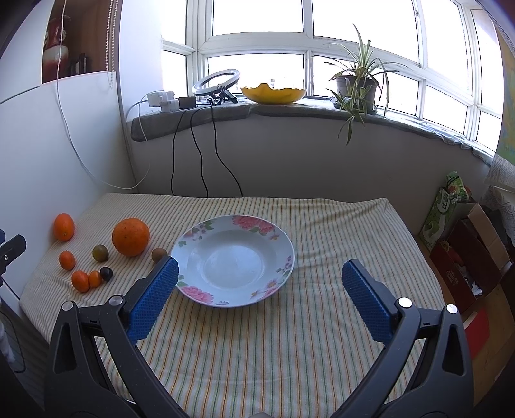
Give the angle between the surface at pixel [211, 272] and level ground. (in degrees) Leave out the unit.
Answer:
4
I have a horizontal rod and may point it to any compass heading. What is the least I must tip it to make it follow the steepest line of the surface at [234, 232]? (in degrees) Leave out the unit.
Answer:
30
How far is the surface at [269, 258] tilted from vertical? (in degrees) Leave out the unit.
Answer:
58
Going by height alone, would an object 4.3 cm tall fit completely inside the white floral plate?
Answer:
no
